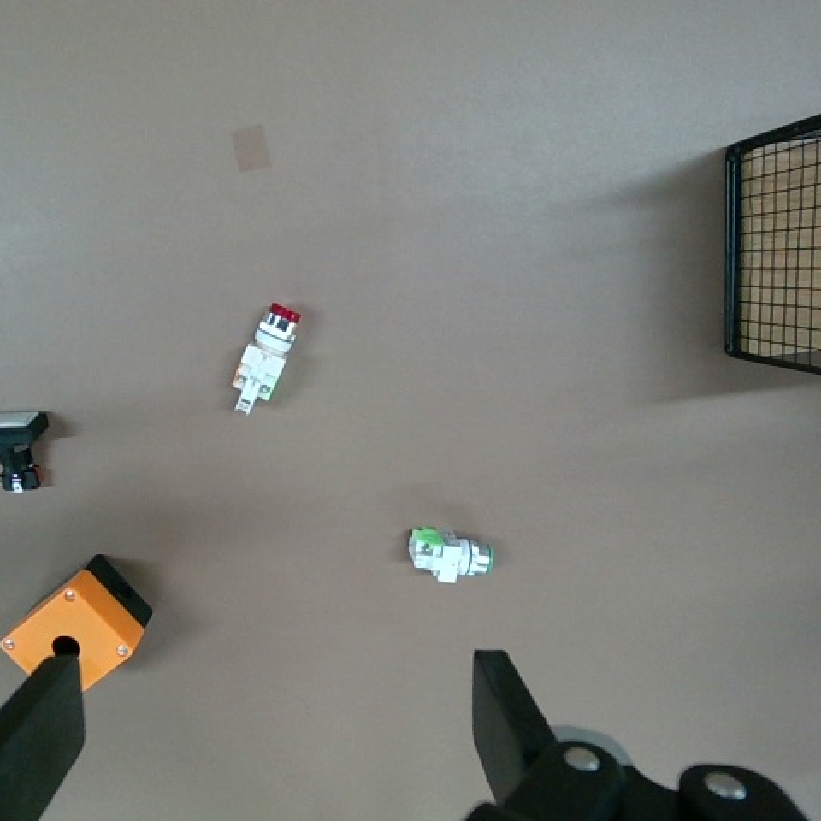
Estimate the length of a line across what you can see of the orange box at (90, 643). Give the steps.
Physical size ≈ 7.4 cm
Endpoints: (48, 597), (114, 669)
Apparent size = √((114 − 48)² + (669 − 597)²) = 98 px
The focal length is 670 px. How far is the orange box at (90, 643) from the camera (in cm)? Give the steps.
Distance = focal length × physical size ÷ apparent size = 670 × 7.4 ÷ 98 = 50.6 cm
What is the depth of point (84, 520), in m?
0.55
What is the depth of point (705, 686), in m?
0.58
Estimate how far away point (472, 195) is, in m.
0.49
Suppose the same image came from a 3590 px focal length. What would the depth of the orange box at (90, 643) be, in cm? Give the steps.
Distance = focal length × physical size ÷ apparent size = 3590 × 7.4 ÷ 98 = 271.1 cm
